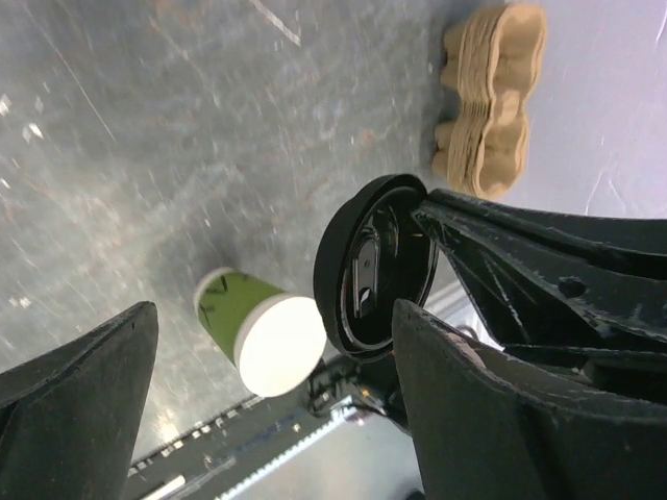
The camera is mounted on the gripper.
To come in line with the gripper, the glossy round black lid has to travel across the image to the left.
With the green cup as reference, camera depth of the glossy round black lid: closer.
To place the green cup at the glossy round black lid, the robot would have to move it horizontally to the right in the image.
